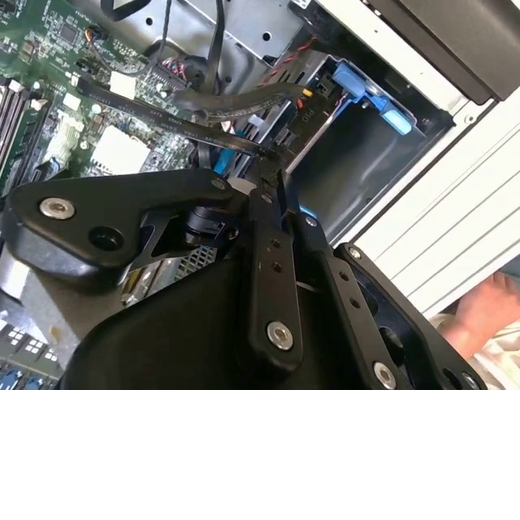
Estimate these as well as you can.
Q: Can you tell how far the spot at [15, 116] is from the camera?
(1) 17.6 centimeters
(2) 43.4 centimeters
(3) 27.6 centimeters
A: 3
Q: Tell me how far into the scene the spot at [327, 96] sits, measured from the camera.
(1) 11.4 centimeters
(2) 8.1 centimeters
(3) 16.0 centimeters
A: 3
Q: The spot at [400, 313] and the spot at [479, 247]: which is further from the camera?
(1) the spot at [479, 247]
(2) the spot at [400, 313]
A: 1
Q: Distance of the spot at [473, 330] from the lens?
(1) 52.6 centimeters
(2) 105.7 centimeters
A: 1
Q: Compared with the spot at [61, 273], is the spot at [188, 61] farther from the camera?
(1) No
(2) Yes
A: 2
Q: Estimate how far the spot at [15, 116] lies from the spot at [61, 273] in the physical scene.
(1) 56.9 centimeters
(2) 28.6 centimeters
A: 2
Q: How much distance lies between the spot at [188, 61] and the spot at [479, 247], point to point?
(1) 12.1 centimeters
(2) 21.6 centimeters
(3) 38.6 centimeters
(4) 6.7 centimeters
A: 3
